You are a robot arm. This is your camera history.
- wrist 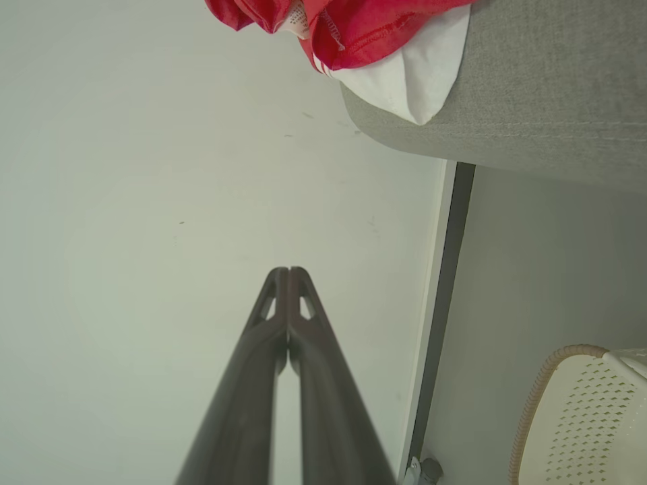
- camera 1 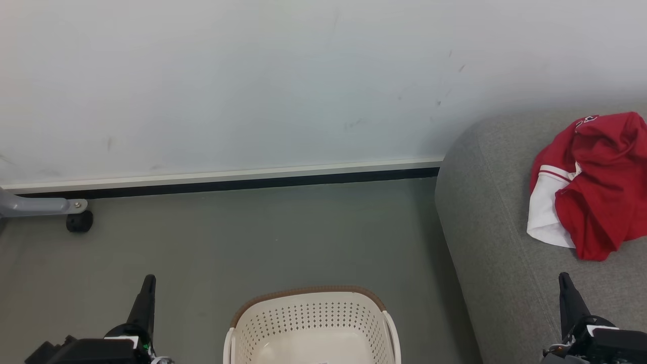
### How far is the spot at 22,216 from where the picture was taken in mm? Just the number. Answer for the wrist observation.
537

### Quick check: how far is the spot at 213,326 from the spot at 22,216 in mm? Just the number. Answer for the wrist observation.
403

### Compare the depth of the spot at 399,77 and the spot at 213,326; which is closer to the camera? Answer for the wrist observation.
spot at 399,77

